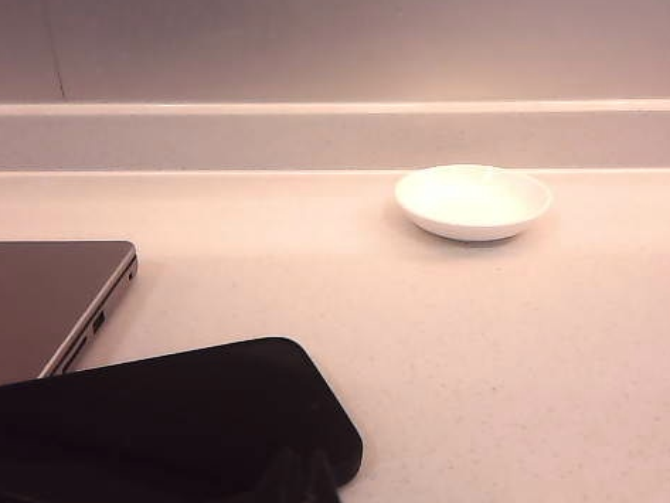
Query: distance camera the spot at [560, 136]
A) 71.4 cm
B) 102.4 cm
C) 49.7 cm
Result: C) 49.7 cm
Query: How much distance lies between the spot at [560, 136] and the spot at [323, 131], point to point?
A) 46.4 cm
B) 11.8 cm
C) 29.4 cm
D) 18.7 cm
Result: D) 18.7 cm
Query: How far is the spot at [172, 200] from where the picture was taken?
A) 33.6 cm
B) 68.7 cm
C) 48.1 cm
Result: C) 48.1 cm
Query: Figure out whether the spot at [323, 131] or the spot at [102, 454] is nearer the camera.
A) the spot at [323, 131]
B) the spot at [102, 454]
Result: B) the spot at [102, 454]
